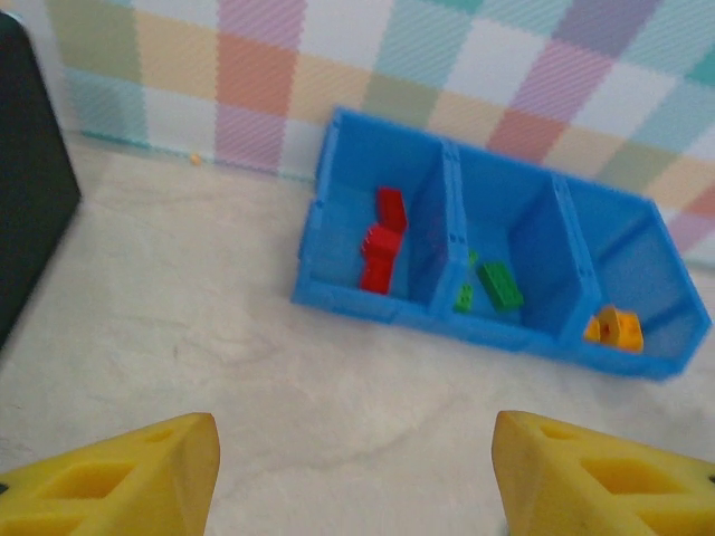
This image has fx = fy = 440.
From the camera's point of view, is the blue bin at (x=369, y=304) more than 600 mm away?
No

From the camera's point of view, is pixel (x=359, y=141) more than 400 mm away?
Yes

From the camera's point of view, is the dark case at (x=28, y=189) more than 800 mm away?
No

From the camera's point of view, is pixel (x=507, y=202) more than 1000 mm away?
No

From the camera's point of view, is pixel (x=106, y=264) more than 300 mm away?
Yes

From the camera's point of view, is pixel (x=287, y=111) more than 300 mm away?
Yes

